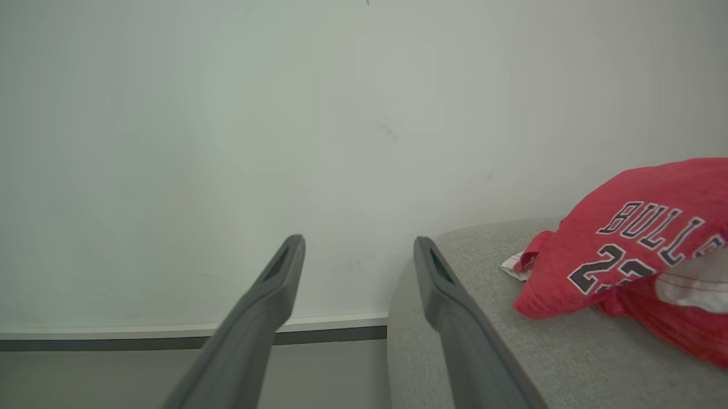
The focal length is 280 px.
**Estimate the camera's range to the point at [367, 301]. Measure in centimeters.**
56.5

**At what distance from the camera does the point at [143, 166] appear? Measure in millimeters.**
420

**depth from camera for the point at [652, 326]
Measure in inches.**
6.2

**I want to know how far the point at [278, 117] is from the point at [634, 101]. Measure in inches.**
20.8

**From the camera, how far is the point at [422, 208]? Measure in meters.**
0.467

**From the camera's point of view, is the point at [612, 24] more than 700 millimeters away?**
no

